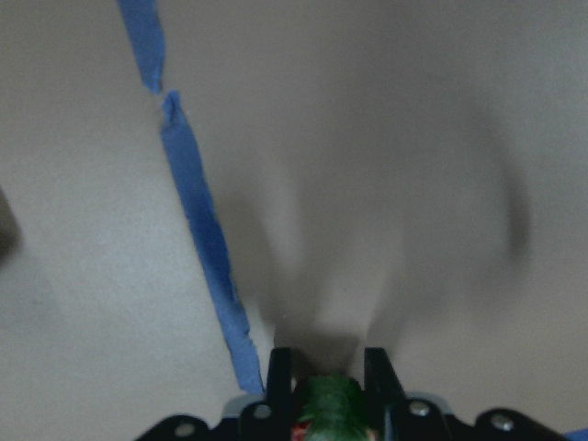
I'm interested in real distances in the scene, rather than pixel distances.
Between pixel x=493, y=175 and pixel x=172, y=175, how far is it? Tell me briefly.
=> About 10.3 cm apart.
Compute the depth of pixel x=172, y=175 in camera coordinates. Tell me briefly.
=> 13.0 cm, roughly.
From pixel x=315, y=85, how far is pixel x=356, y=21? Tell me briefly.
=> About 2.1 cm apart.
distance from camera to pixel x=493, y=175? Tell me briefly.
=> Somewhere near 14.0 cm.
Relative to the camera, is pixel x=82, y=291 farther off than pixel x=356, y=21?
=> Yes
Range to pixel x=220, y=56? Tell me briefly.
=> Its depth is about 11.9 cm.
